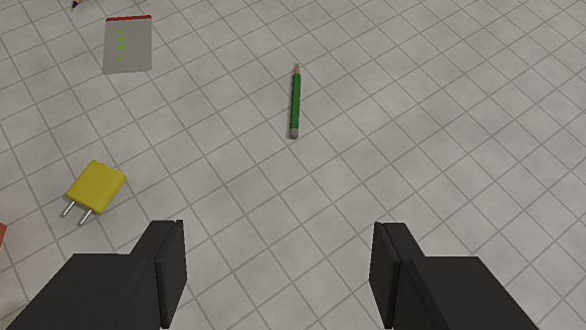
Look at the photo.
(1) Could you estimate how far the plug at <95, 189> is from the camera? Answer in a sentence.
Solution: Relative to the camera, the plug at <95, 189> sits at a depth of 37.4cm.
(2) Could you estimate how far the card at <127, 45> is from the camera? Answer in a sentence.
Solution: Relative to the camera, the card at <127, 45> sits at a depth of 46.9cm.
(3) Could you estimate how far the pencil at <294, 103> is from the camera? Answer in a sentence.
Solution: Relative to the camera, the pencil at <294, 103> sits at a depth of 43.5cm.
